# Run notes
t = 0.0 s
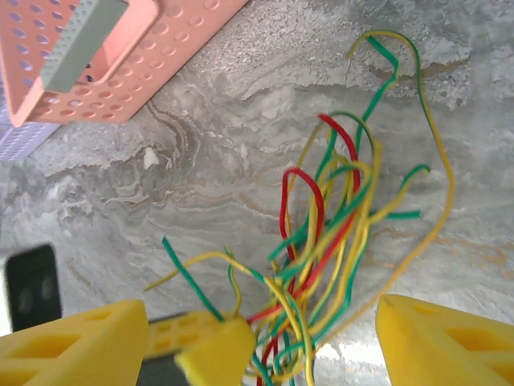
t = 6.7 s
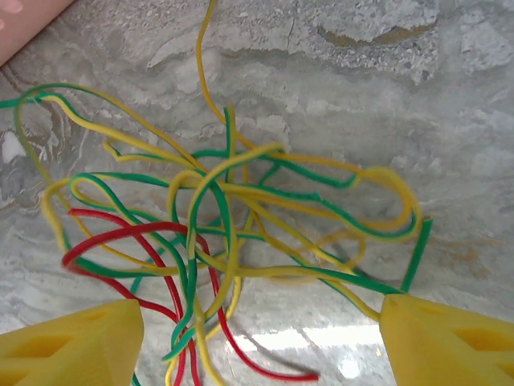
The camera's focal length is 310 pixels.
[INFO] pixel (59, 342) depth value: 7.1 centimeters
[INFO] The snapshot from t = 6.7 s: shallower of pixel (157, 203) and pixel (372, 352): pixel (372, 352)
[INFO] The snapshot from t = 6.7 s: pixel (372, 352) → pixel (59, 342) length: 10.7 centimeters
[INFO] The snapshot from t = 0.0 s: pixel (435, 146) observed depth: 13.3 centimeters
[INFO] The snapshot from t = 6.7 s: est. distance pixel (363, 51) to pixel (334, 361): 12.1 centimeters
